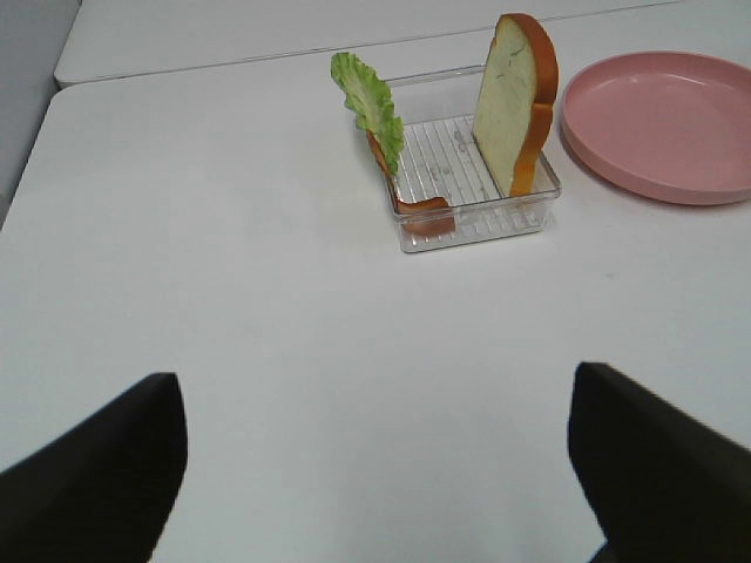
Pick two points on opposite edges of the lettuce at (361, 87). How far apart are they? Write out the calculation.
Actual span ≈ 10.5 cm
Opposite edges: (342, 52), (398, 153)
Apparent span = √((398 − 342)² + (153 − 52)²) = 115 px
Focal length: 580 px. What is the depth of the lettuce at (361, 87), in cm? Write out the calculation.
Depth = focal length × actual span / apparent span = 580 × 10.5 / 115 = 53.0 cm
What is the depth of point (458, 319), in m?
0.43
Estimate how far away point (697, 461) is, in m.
0.08
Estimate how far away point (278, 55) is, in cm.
69.5
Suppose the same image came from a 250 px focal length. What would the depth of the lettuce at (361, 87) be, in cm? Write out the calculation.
Depth = focal length × actual span / apparent span = 250 × 10.5 / 115 = 22.8 cm
